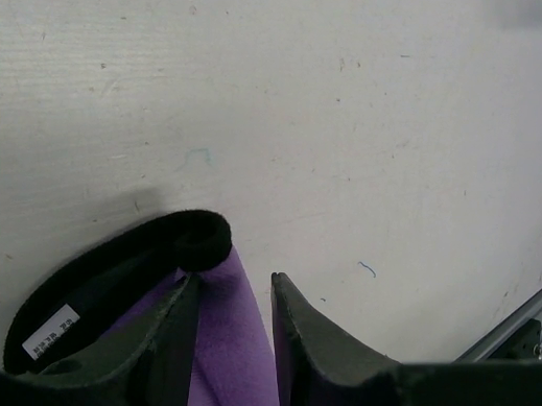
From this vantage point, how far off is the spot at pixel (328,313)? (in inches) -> Close to 10.2 in.
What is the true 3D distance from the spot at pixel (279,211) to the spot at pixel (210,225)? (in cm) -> They're about 6.7 cm apart.
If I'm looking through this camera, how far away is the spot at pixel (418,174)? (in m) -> That's 0.304 m.
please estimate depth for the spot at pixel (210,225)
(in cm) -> The spot at pixel (210,225) sits about 16.2 cm away.
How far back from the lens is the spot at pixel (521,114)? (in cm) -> Roughly 40.7 cm from the viewpoint.
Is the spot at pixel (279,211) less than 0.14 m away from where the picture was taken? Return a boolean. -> false
